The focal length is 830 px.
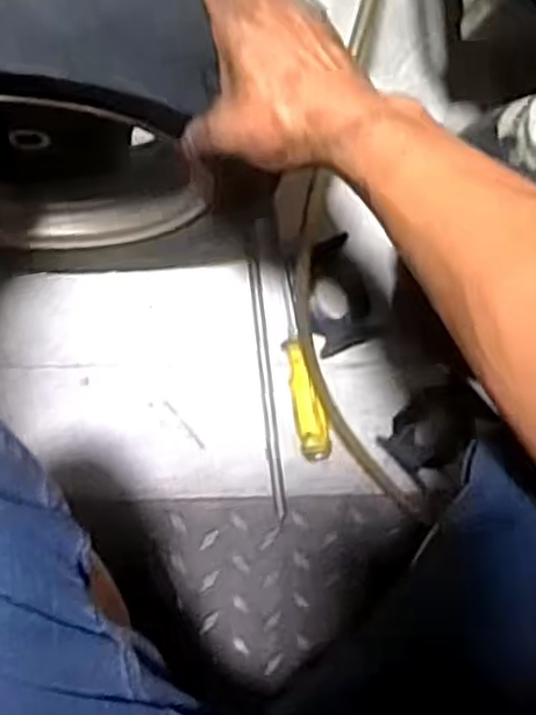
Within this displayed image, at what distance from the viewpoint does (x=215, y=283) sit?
2.717 ft

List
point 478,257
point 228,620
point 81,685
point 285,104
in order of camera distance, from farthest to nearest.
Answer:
point 228,620, point 285,104, point 81,685, point 478,257

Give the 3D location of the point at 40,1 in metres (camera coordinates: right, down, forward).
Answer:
(-0.120, -0.188, 0.435)

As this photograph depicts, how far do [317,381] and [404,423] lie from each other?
111 mm

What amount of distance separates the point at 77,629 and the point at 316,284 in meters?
0.50

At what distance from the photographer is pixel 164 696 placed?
1.519 ft

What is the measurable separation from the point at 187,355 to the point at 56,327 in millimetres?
133

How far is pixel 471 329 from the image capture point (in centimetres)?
37.4

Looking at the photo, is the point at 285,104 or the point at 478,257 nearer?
the point at 478,257

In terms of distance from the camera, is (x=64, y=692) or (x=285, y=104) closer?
(x=64, y=692)

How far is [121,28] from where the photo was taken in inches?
18.31

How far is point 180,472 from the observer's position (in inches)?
32.41

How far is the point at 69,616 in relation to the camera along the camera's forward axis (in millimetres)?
404

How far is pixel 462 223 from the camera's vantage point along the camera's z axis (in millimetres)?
380

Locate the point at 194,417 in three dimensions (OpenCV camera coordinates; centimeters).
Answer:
(-7.3, 6.0, 83.2)

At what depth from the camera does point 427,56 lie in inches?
33.21

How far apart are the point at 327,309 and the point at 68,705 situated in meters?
0.51

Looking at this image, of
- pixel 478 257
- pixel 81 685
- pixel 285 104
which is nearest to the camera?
pixel 478 257

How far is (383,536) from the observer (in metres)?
0.81

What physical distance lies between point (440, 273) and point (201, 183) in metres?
0.30

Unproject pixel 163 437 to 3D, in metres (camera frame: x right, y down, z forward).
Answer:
(-0.104, 0.080, 0.828)

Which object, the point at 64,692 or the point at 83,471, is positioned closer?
the point at 64,692

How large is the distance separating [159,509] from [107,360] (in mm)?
156
